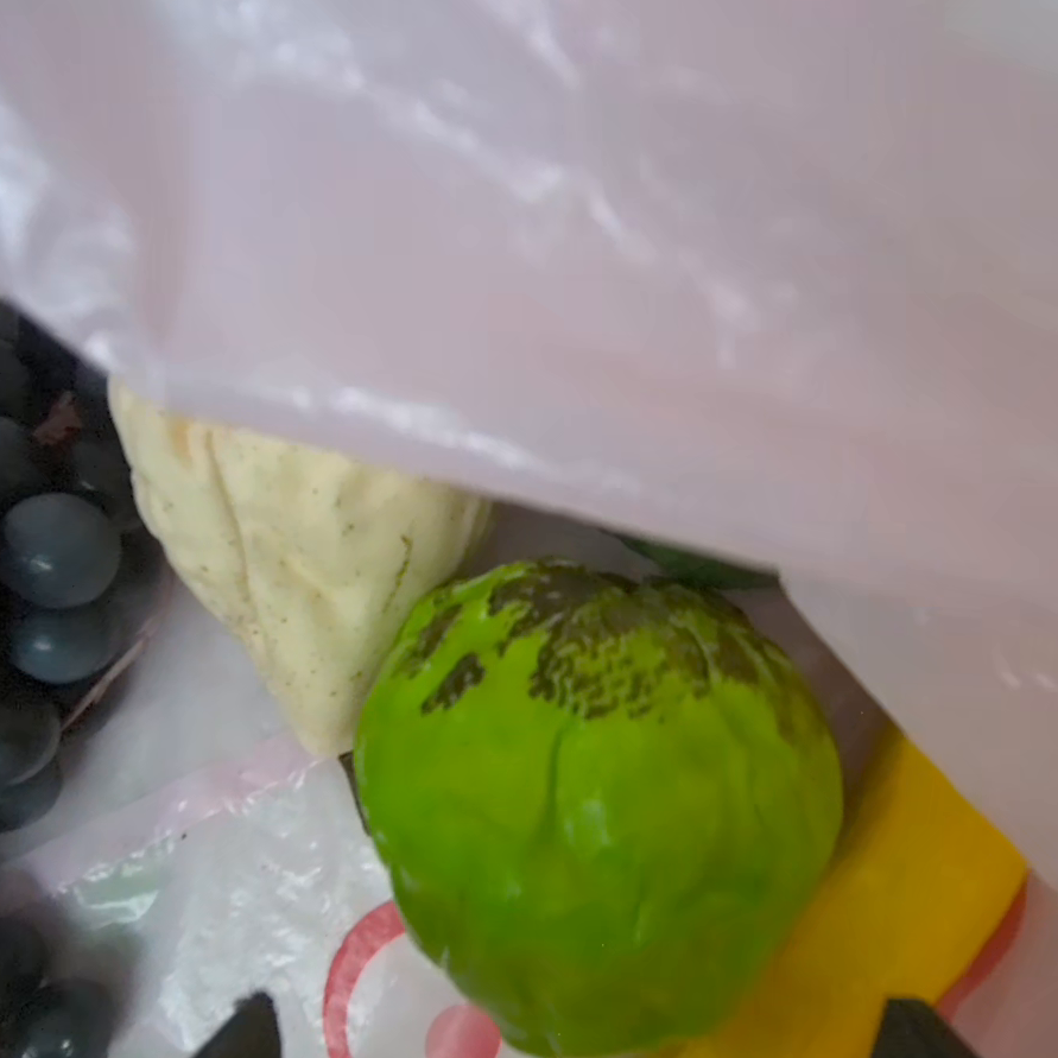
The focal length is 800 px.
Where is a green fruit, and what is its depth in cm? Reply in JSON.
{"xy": [597, 760], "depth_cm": 9.5}
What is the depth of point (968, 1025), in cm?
15.1
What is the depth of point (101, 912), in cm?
16.4
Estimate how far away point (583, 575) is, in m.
0.116
